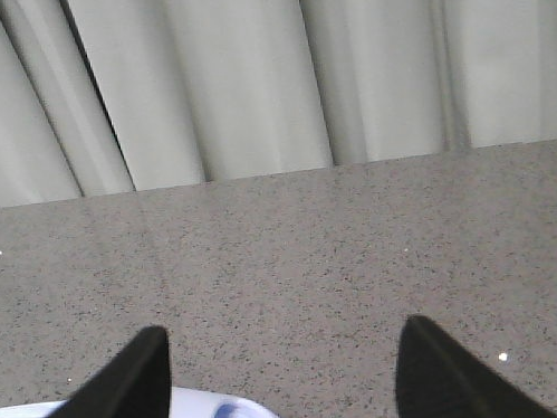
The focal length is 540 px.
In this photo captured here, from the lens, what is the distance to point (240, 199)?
0.653 metres

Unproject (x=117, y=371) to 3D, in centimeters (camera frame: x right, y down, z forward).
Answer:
(-2.7, 2.7, 9.2)

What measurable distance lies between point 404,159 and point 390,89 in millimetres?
87

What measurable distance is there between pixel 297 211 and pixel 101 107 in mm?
287

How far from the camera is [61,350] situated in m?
0.468

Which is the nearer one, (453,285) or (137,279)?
(453,285)

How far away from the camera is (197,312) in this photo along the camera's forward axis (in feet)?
1.572

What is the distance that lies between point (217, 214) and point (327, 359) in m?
0.276

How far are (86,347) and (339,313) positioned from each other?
0.215m

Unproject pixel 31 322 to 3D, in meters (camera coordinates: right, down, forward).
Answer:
(-0.229, 0.105, 0.513)

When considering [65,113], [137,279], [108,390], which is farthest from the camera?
[65,113]

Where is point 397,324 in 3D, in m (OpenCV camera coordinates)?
(0.092, 0.089, 0.419)

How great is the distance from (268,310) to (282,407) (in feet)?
0.346

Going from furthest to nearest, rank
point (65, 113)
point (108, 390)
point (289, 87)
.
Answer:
point (65, 113)
point (289, 87)
point (108, 390)

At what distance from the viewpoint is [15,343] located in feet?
1.601

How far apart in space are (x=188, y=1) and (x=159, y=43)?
0.189ft

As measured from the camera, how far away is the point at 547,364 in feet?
1.183

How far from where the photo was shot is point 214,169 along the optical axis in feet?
2.373

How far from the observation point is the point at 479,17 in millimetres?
590

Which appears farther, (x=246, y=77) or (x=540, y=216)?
(x=246, y=77)

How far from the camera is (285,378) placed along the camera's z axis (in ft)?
1.292

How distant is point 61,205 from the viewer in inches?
28.96
